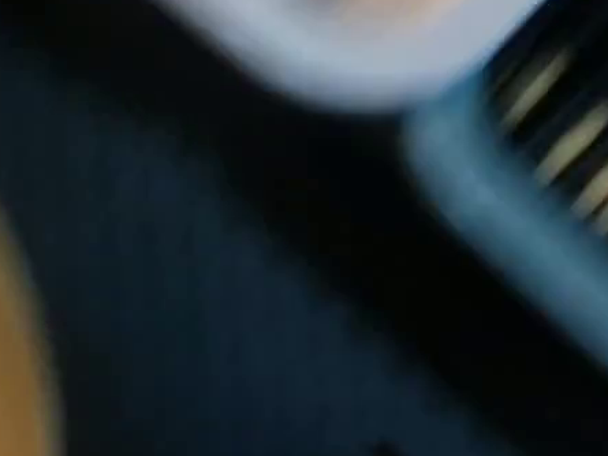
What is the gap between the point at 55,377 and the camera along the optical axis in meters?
0.315

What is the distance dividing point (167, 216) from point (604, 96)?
0.120 m

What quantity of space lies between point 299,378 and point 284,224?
1.64 inches

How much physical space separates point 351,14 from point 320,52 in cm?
1.1

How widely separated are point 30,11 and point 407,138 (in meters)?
0.116

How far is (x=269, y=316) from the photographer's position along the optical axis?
0.331 metres

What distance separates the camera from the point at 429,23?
243mm

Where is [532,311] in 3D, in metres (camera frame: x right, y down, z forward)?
(0.062, 0.023, 0.349)

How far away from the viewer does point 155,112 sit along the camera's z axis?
322mm

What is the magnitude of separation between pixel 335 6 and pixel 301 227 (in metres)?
0.099

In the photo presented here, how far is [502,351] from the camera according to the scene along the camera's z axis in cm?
34.8

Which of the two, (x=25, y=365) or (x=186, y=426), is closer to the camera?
(x=25, y=365)

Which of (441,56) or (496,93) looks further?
(496,93)

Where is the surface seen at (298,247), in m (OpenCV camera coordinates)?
(-0.002, 0.005, 0.333)

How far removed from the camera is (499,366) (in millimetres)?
348

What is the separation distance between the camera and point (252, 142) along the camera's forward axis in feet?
1.081

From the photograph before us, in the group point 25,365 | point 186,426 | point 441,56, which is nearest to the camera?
point 441,56

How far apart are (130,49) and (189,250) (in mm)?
55

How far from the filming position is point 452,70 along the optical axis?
0.805ft

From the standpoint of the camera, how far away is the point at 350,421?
0.336m

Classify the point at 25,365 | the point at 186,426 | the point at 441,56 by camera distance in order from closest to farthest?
the point at 441,56 < the point at 25,365 < the point at 186,426

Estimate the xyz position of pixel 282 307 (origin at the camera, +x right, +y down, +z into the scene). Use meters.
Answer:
(-0.006, 0.021, 0.331)

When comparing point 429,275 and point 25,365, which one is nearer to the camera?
point 25,365
